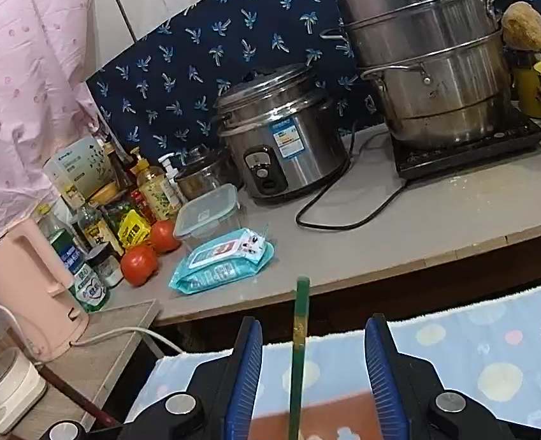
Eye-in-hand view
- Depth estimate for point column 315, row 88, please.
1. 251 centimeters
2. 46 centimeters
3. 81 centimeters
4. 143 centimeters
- 3.
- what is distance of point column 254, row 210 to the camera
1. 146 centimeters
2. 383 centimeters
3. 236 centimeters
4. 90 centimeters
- 4.
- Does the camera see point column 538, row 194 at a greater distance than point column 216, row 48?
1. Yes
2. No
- 2.
